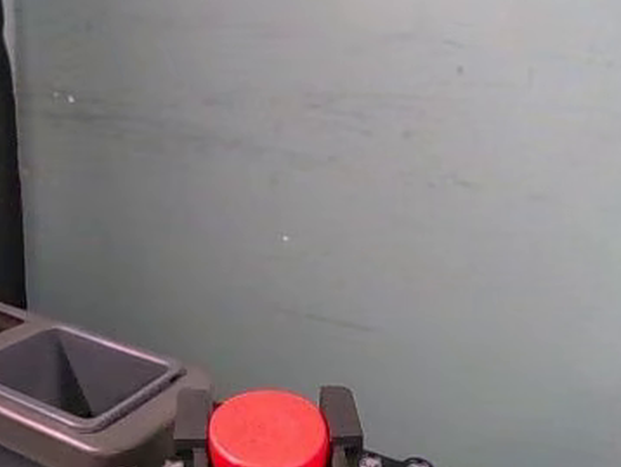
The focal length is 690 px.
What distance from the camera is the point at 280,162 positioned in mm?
771

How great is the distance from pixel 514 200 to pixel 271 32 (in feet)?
1.00

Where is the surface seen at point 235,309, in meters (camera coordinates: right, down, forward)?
(-0.094, 0.093, 0.846)

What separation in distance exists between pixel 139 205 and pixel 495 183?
42.9cm

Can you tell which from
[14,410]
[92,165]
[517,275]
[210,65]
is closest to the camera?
[14,410]

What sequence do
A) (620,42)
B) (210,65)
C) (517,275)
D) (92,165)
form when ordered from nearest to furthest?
(620,42), (517,275), (210,65), (92,165)

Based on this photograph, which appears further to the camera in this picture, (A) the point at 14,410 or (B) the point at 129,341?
(B) the point at 129,341

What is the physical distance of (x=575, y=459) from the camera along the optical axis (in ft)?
2.44

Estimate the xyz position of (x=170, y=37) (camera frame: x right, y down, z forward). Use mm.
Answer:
(-165, -232, 778)

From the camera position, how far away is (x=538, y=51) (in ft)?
2.13

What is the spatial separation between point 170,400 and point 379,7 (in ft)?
1.82

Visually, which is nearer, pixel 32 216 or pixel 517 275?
pixel 517 275

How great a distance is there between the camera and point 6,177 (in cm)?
87.0

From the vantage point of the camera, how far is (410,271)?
2.465 ft

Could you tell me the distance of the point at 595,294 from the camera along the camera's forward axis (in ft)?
2.27

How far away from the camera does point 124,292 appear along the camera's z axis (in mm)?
902

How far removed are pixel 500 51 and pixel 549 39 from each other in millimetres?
43

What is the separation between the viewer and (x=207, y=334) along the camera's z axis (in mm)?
870

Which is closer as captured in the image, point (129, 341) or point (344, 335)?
point (344, 335)

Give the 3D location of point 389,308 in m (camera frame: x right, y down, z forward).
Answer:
(0.083, 0.079, 0.772)

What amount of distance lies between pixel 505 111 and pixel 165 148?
39.1cm

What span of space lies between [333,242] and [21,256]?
453 mm

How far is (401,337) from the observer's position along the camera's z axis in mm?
776
